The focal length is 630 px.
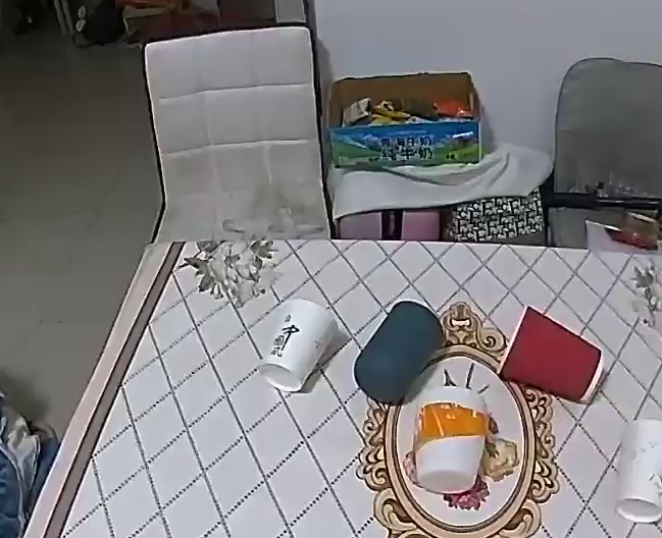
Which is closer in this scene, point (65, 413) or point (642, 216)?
point (642, 216)

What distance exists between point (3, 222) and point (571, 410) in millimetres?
2406

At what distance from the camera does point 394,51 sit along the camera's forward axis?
1478mm

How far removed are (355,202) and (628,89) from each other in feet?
2.458

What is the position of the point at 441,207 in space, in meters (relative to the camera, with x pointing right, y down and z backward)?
(0.249, -0.144, -1.405)

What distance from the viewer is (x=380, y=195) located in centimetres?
141.9

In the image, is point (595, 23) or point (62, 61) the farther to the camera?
point (62, 61)

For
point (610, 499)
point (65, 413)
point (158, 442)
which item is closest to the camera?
point (610, 499)

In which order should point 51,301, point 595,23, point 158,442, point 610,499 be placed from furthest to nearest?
point 51,301 → point 595,23 → point 158,442 → point 610,499

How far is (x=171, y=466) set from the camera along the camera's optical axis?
0.636 metres

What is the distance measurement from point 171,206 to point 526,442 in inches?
45.74

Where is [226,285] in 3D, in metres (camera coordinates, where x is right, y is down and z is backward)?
(-0.144, 0.022, -0.862)

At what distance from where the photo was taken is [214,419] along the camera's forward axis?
0.683 metres

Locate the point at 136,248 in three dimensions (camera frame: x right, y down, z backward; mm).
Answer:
(-692, -88, -2165)

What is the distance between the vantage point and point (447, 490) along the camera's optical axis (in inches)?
23.00

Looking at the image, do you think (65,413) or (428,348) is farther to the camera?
(65,413)

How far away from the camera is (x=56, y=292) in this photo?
6.600 feet

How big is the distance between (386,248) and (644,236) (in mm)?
805

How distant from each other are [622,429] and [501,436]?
0.150 metres

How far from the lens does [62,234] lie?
227.0cm

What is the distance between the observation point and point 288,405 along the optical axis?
69.6cm

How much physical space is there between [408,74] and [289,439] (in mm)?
1112

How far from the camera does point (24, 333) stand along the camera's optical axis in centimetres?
186.5
